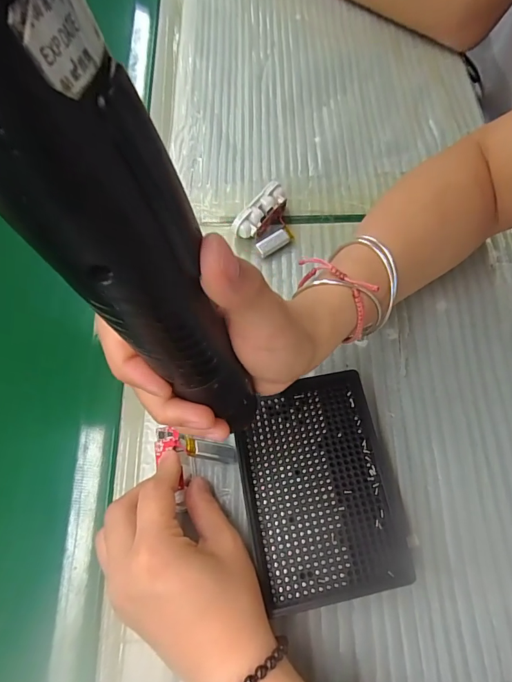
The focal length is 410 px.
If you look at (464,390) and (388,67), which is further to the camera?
(388,67)

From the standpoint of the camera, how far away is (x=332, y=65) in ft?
1.545

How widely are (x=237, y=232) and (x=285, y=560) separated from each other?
0.856 feet

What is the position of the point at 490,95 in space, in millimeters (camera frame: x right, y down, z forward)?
(360, -367, 625)

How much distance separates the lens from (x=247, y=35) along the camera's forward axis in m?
0.499

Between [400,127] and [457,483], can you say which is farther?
[400,127]

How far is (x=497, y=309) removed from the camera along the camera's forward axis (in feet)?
1.041

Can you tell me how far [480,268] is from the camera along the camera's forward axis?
335 mm

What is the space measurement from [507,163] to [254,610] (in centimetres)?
32.0

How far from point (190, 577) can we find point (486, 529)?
7.35 inches

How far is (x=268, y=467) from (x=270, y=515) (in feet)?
0.100

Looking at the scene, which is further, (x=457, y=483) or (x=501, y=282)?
(x=501, y=282)

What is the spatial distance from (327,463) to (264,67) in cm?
43.0

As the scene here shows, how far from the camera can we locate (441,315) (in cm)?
32.0

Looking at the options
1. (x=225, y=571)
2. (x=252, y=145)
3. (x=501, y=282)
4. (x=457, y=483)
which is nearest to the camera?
(x=225, y=571)

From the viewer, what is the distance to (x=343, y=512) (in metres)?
0.244

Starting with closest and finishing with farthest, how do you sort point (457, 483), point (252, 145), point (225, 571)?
point (225, 571)
point (457, 483)
point (252, 145)

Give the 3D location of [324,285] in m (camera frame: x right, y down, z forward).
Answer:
(0.041, -0.030, 0.234)

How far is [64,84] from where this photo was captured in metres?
0.084

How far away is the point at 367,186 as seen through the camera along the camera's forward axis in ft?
1.282

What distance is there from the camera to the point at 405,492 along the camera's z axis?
0.260 metres

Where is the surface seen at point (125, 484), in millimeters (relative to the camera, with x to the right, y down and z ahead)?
(-87, 101, 285)

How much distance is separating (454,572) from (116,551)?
201 millimetres
